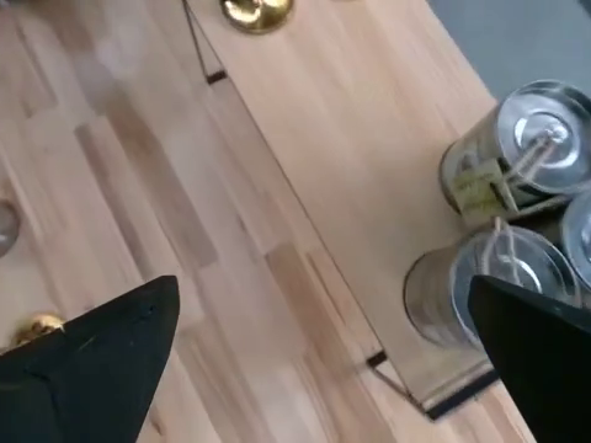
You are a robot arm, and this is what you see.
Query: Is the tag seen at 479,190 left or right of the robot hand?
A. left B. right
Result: B
